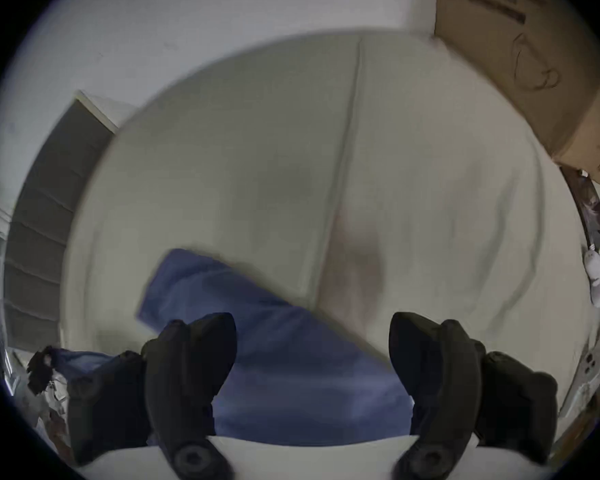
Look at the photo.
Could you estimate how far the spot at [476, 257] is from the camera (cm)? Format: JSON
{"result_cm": 10.9}
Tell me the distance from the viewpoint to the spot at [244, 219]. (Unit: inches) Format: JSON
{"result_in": 6.4}
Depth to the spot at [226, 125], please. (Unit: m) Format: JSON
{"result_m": 0.210}
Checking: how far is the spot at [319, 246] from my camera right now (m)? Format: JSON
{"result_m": 0.140}
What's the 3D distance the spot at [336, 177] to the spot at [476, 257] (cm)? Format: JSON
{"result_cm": 13.3}
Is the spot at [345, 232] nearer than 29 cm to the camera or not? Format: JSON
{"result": true}
